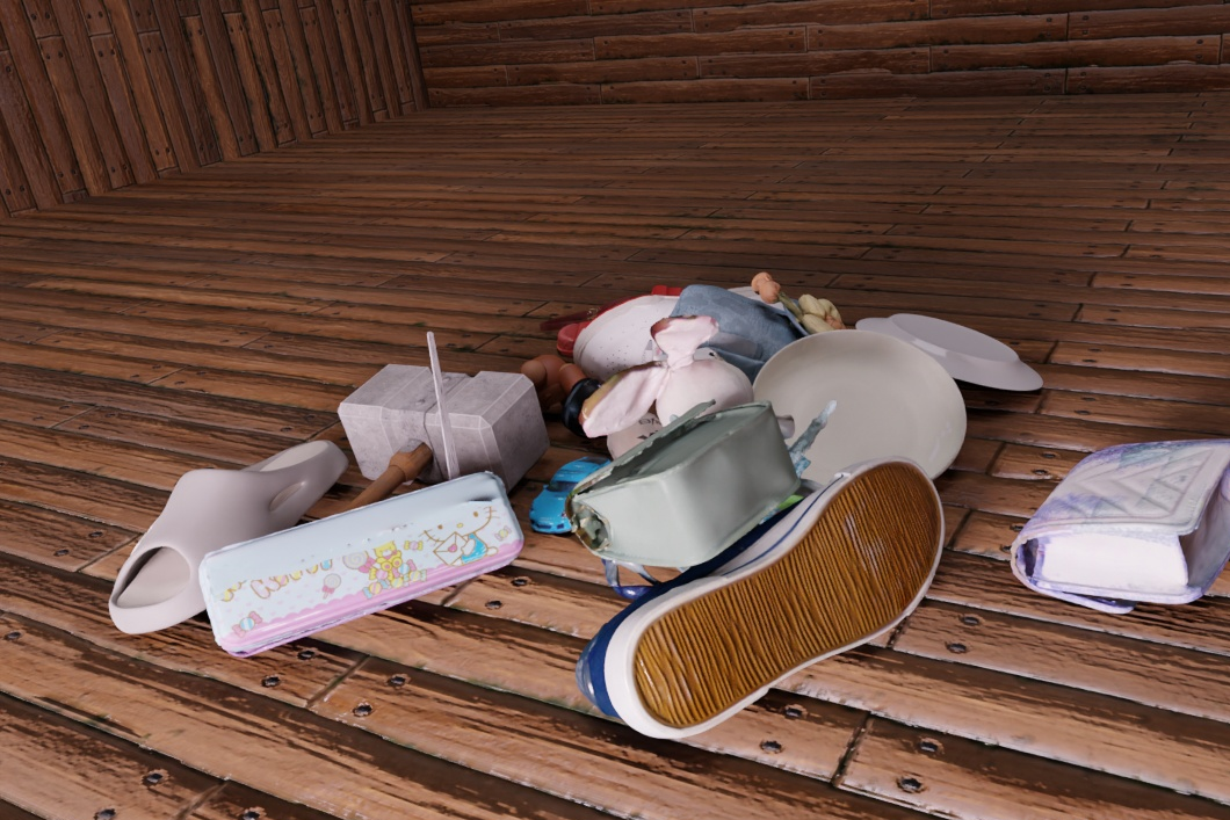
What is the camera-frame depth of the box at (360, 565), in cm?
76.0
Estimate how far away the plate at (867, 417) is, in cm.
90.6
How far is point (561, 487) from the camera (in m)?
0.874
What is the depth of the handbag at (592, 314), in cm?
131.7
